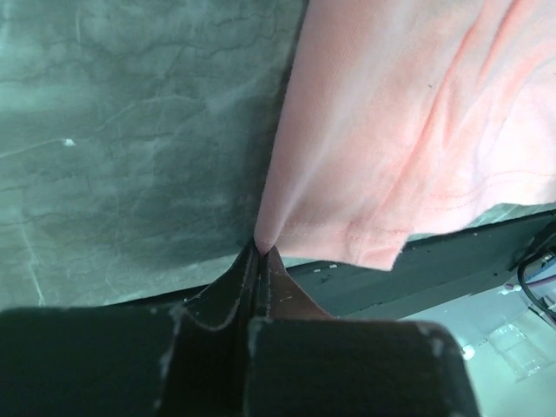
What's the range from the camera to the spot at (339, 155), in centimetres?
12.4
Where along the depth axis is the spot at (342, 304), counting from the camera, in centimetres?
23.9
Tell which is farther away: the spot at (54, 322) or the spot at (473, 196).
spot at (473, 196)
Of the two, the spot at (528, 194) and the spot at (76, 188), which one is farther back?
spot at (528, 194)
What's the straight distance from the spot at (76, 188) over to the spot at (342, 304), in centimetres?
19.0
please estimate depth for the spot at (446, 298)
Use centimetres.
34.0
From the spot at (473, 196), how far is the spot at (339, 155), in centimetres?
9.9
Could you work out the distance between the spot at (54, 322) and the spot at (528, 194), in centimetres?
25.0
